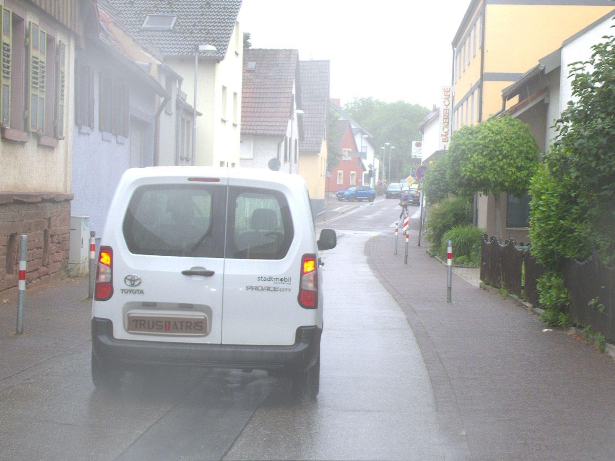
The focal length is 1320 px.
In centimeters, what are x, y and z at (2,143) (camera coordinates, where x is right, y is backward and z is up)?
(-381, -1640, 109)

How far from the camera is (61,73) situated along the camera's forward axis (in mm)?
20383

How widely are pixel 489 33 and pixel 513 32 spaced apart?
4.38 metres

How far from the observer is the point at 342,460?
8104mm

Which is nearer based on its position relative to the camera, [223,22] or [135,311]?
[135,311]

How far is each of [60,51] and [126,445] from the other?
42.2 ft

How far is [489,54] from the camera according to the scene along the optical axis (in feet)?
166

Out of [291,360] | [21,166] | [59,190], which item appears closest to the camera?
[291,360]

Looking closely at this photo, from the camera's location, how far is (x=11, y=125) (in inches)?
651

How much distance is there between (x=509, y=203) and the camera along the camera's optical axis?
3436 cm

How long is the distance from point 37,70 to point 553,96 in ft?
66.0

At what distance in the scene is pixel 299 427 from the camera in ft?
30.9

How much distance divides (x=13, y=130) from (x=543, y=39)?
32.8 m

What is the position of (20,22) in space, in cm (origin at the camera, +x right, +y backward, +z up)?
(-370, -1691, 266)

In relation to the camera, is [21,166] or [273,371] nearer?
[273,371]

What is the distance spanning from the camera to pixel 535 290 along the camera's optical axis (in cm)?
1960

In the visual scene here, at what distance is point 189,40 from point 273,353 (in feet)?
128

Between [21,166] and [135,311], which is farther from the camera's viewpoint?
[21,166]

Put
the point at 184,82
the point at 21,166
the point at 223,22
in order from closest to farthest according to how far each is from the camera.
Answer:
the point at 21,166, the point at 184,82, the point at 223,22

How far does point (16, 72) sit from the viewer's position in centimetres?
1673

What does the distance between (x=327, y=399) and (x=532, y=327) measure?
24.2 ft

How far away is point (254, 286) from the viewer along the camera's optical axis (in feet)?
31.3

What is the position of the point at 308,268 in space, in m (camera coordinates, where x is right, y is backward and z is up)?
(0.01, -9.63, -0.27)
